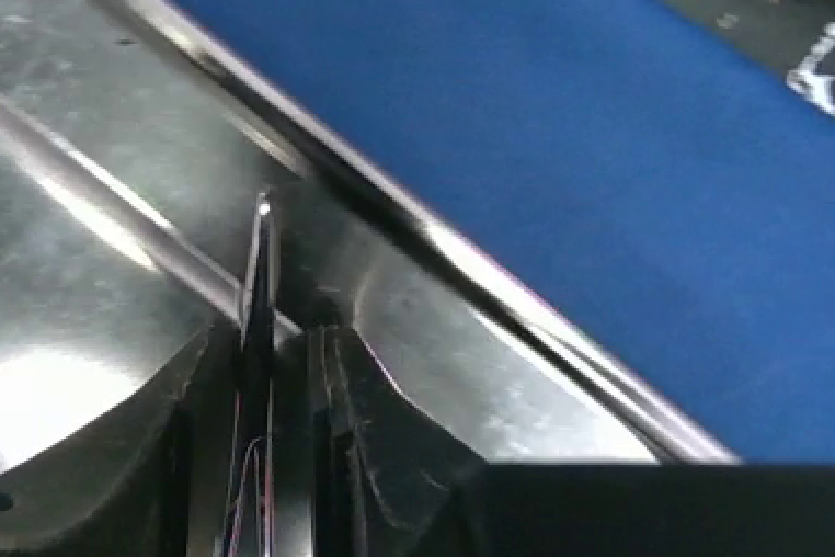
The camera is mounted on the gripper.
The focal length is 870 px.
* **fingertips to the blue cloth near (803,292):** 9 centimeters
